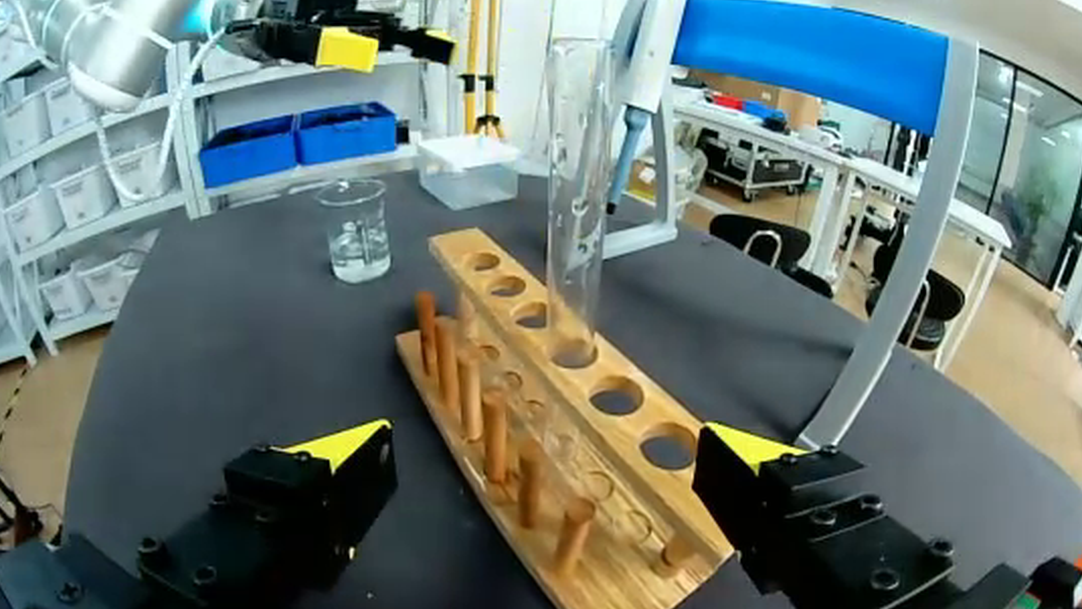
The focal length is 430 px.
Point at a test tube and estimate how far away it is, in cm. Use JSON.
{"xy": [577, 73], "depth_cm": 12.0}
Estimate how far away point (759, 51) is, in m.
0.241
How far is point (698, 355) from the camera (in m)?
0.312
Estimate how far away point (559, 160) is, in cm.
13.6
